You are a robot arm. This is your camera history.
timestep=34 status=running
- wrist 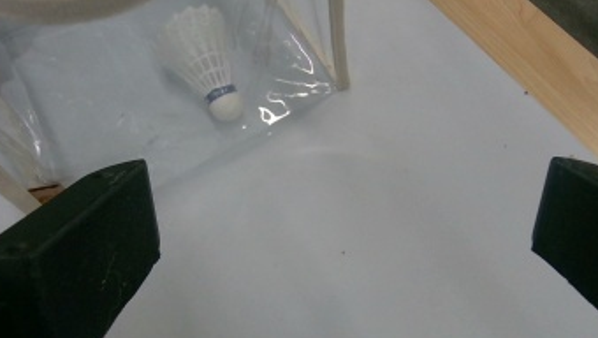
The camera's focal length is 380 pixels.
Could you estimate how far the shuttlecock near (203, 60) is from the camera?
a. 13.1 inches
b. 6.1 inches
a.
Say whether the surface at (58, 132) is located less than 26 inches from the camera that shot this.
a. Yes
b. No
a.
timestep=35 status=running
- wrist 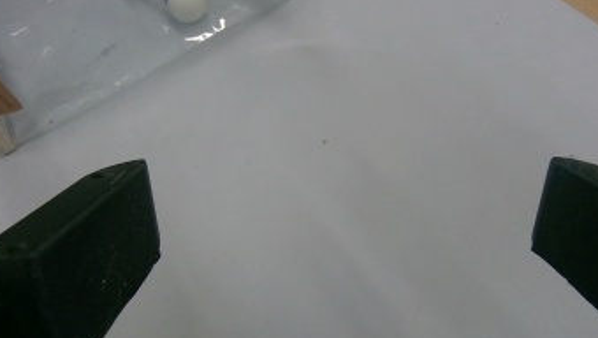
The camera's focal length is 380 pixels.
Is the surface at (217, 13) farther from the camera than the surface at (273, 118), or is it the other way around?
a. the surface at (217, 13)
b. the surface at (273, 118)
a.
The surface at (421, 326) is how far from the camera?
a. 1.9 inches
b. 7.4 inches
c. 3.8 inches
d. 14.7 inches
b.
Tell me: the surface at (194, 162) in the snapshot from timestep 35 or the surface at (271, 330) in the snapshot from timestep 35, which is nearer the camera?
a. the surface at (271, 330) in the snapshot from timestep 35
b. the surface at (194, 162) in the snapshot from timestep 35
a.
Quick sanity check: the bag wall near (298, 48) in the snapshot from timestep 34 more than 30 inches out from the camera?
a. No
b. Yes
a.
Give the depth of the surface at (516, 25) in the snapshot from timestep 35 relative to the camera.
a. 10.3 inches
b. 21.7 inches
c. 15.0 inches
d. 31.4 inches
a.
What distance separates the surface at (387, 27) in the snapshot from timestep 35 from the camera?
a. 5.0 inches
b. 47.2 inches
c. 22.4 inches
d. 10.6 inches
d.
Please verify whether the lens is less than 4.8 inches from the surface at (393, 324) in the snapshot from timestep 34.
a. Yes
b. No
b.
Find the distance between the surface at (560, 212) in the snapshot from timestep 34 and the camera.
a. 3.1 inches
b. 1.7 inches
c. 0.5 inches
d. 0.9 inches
a.
